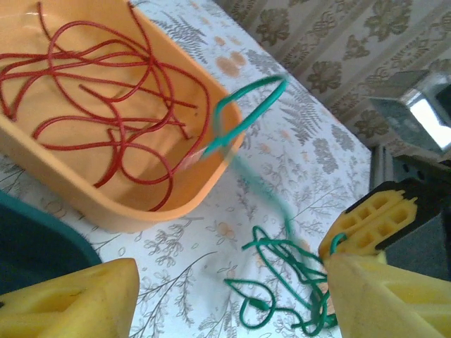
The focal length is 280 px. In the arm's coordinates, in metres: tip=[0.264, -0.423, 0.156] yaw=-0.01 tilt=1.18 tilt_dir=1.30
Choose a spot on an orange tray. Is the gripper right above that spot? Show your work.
Orange tray: at (116, 207)
Spot straight below the gripper: (130, 322)
Gap right in the picture ≈ -0.034 m
Gap up in the picture ≈ 0.047 m
Picture right, in the arm's axes = (cos(yaw), sin(yaw)) = (cos(-0.01), sin(-0.01)) = (1.000, -0.010)
Picture up, in the arm's axes = (-sin(yaw), cos(yaw)) = (0.010, 1.000)
Move = gap right · picture right + gap up · picture up = -0.034 · (1.000, -0.010) + 0.047 · (0.010, 1.000) = (-0.034, 0.047) m
New position = tip + move = (0.264, -0.423) + (-0.034, 0.047) = (0.230, -0.376) m
Distance to move = √((-0.034)² + 0.047²) = 0.058 m
Lined up (within 0.02 m)? 0.058 ≥ 0.02, so no
